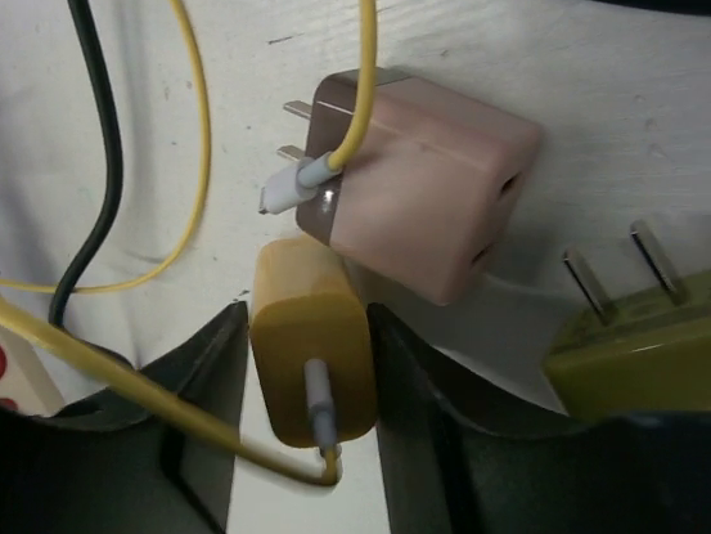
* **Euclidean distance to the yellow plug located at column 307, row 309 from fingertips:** 0.037m
